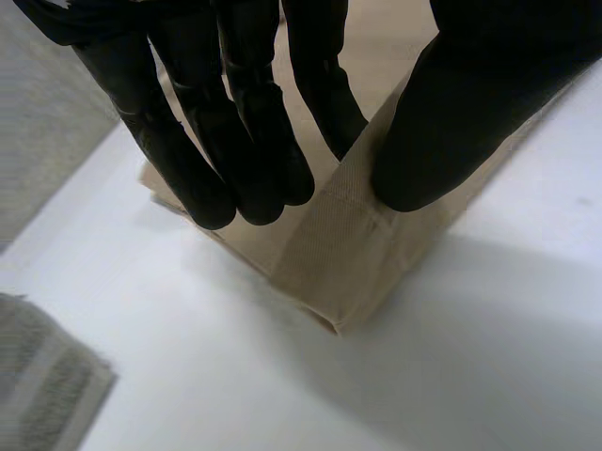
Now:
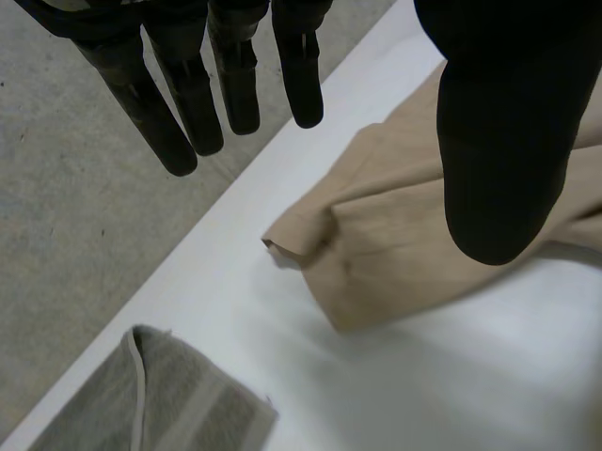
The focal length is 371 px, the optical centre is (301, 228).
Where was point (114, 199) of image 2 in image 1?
out of view
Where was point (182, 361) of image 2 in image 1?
[24, 328]
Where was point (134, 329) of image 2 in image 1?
out of view
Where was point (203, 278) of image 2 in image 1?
[69, 232]
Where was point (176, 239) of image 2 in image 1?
[49, 192]
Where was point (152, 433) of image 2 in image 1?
out of view
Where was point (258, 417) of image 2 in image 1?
[92, 384]
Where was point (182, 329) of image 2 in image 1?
[36, 291]
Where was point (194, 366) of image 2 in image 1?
[36, 332]
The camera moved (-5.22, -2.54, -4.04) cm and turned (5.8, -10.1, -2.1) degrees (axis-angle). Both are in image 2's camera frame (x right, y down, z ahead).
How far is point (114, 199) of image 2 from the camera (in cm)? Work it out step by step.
Same point in image 1: out of view, so can't triangulate
Depth ~ 56.8 cm
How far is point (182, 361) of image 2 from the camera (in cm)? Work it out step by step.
Same point in image 1: (24, 328)
Lens distortion: small
With the camera's turn undone = (24, 328) rotated by (-5.8, 10.1, 2.1) degrees = (105, 348)
Disparity in x = 105 - 182 = -77 px
Pixels from centre = 105 - 301 = -196 px
Depth = (focal length * move right - pixels from centre * move ahead) / disparity = (371 * (-5.22) - (-196) * (-4.04)) / (-77) = (-1936.62 - 791.84) / (-77) = -2728.46 / (-77) = 35.4 cm
